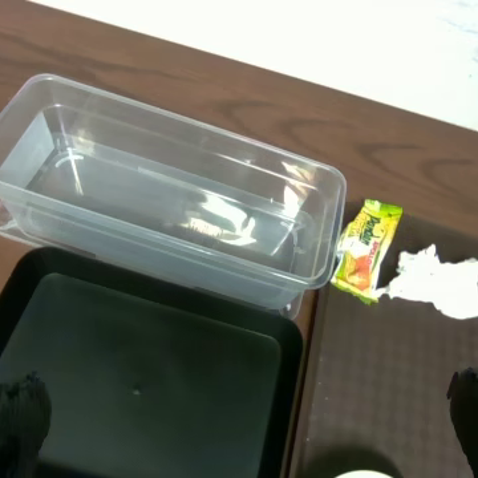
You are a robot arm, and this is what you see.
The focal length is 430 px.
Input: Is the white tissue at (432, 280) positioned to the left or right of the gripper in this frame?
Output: Right.
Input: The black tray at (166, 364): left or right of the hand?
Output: Left.
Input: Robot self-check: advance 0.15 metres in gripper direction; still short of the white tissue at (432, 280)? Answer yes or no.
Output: Yes.
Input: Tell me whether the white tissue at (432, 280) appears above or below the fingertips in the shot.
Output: Above.
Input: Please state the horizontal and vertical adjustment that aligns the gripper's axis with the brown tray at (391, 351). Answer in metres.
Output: 0.151 metres right, then 0.233 metres down.
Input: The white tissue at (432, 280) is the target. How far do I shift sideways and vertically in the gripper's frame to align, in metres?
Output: 0.206 metres right, then 0.180 metres down.
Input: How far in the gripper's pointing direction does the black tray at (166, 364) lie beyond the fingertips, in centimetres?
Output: 23.8 centimetres.
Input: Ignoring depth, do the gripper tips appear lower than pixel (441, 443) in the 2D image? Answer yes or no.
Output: No.
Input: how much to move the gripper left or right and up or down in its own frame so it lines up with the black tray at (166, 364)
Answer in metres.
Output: 0.075 metres left, then 0.209 metres down.
